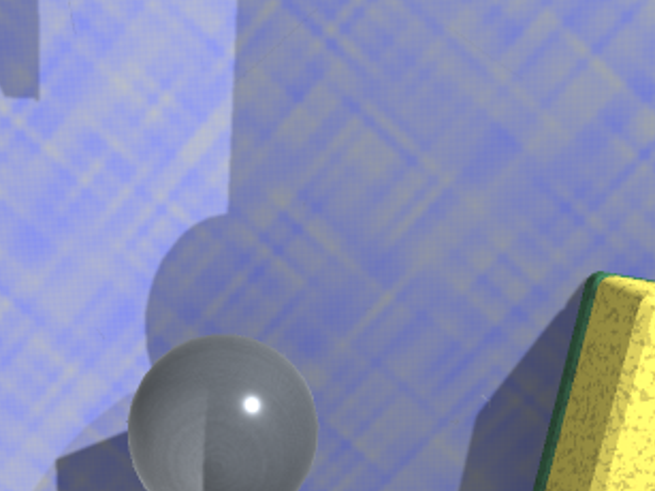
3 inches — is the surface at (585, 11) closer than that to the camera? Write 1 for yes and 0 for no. 0
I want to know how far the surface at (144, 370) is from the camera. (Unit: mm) 189 millimeters
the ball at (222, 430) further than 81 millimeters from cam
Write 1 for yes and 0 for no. 1
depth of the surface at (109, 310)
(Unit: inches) 7.3 inches
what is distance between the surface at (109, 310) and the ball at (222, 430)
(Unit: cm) 5.4 centimeters
